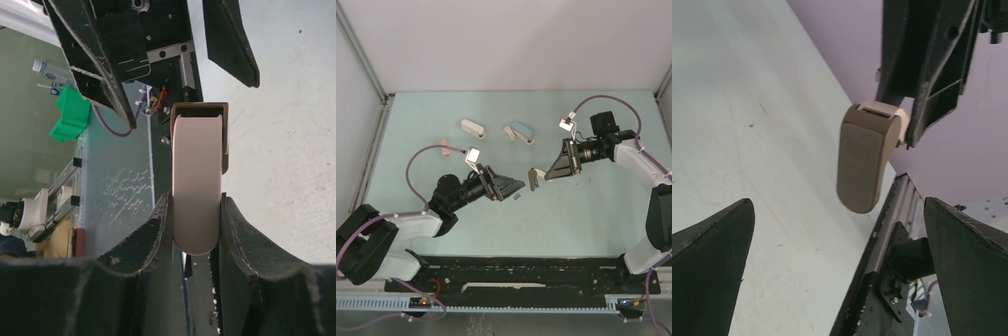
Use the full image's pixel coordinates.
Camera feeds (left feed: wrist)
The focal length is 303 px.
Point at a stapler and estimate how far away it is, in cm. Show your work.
Position in the image: (196, 174)
Opposite edges: (200, 103), (200, 255)
Apparent size = 255 - 103 = 152 px
Actual size ~ 6.9 cm
Distance = focal length * actual size / apparent size = 303 * 6.9 / 152 = 13.8 cm
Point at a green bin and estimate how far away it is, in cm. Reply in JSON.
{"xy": [69, 116], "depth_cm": 89.7}
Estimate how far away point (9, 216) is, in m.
0.974
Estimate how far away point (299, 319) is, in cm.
4.1
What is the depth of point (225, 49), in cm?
22.9
